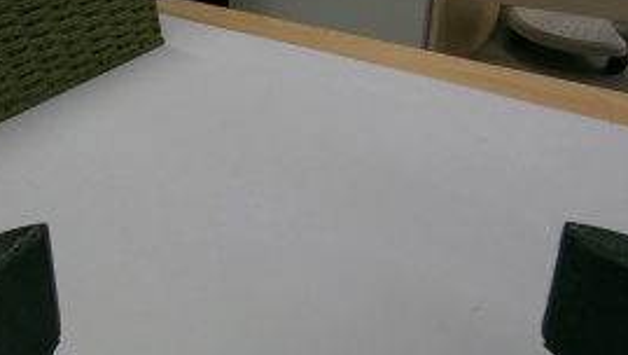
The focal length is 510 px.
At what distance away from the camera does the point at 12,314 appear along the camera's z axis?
6.9cm

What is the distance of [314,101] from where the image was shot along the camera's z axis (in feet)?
1.444

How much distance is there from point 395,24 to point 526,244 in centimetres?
139.3

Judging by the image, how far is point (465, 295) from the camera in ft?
0.888

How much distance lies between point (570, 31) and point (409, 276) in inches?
69.48

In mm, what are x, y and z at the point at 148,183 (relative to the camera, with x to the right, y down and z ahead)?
(-118, 4, 351)

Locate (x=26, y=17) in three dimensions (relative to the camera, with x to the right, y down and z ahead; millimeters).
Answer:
(-247, -139, 418)

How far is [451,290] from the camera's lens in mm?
273

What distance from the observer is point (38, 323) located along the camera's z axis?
2.96 inches

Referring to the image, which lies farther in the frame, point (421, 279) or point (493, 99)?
point (493, 99)

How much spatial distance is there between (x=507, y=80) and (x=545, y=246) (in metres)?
0.246

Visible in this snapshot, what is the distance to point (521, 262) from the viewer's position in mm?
289

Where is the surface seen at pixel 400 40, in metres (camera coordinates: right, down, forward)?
(0.259, -0.417, 1.622)

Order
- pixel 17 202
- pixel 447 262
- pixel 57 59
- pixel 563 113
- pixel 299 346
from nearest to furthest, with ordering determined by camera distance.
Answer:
pixel 299 346, pixel 447 262, pixel 17 202, pixel 563 113, pixel 57 59

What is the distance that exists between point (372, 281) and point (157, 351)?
4.67 inches

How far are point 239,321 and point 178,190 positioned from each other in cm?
12.3

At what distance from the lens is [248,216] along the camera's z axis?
1.058ft

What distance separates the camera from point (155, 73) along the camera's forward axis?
49.6cm

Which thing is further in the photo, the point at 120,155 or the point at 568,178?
the point at 120,155

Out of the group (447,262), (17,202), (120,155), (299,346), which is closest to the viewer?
(299,346)

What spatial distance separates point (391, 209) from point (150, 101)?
0.812ft

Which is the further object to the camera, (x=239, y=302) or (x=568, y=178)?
(x=568, y=178)

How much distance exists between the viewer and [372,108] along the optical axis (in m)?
0.428
